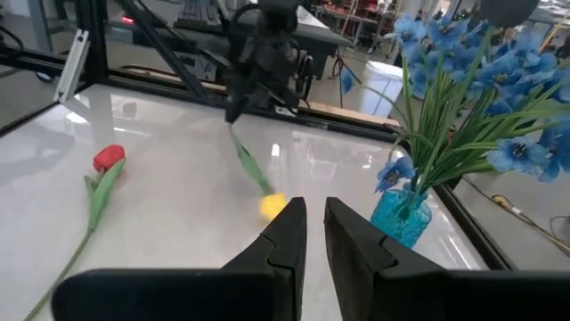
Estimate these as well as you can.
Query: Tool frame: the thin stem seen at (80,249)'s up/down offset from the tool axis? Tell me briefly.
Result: You need 134 mm down.
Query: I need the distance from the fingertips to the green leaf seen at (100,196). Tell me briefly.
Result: 335 mm in a straight line.
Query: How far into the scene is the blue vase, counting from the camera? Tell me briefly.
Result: Roughly 341 mm.
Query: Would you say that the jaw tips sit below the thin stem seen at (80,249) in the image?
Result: No.
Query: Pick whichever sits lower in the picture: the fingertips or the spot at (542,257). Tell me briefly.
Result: In the picture, the spot at (542,257) appears lower than the fingertips.
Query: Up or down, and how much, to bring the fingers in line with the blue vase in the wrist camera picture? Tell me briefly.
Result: Target offset 127 mm down.
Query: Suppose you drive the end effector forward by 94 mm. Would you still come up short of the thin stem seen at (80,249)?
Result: Yes
